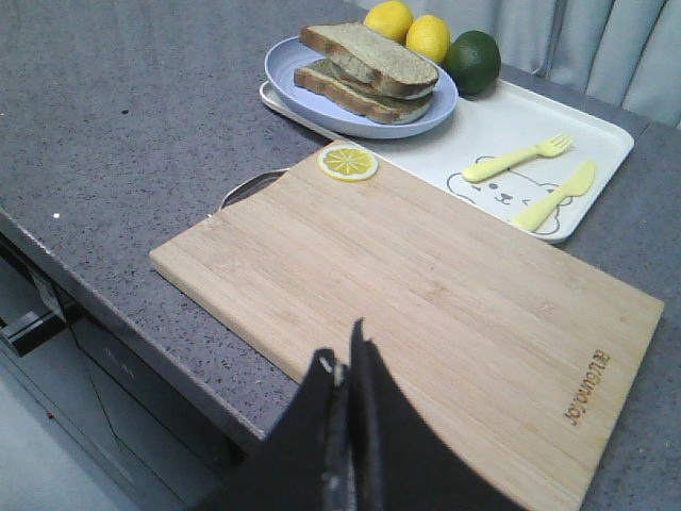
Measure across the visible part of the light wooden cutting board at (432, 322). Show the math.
Real size ~ 32.4 cm
Opposite edges: (218, 213), (616, 416)
Size in pixels = sqrt((616 - 218)**2 + (416 - 213)**2) = 447 px
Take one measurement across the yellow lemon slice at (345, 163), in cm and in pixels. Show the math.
Real size ~ 5.8 cm
Opposite edges: (318, 163), (378, 163)
Size in pixels = 378 - 318 = 60 px
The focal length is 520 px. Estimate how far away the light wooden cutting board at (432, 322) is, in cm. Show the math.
Depth = focal length * real size / size in pixels = 520 * 32.4 / 447 = 37.7 cm
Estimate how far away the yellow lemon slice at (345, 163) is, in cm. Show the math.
Depth = focal length * real size / size in pixels = 520 * 5.8 / 60 = 50.3 cm
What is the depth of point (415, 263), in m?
0.42
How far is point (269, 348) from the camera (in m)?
0.35
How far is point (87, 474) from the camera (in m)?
1.06
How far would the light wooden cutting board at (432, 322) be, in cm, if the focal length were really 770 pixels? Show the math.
Depth = focal length * real size / size in pixels = 770 * 32.4 / 447 = 55.8 cm
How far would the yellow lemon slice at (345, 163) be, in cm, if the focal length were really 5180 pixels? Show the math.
Depth = focal length * real size / size in pixels = 5180 * 5.8 / 60 = 500.7 cm
